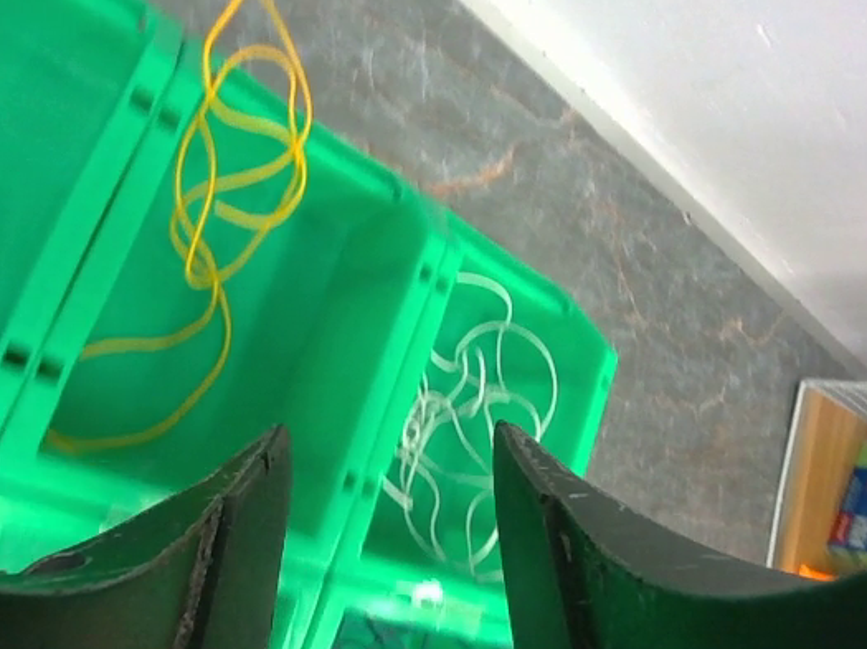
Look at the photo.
To reach the green plastic divided bin at (14,75), the hand has to go left.
For the fingertips to be even with the green plastic divided bin at (14,75), the arm must advance 164 mm.
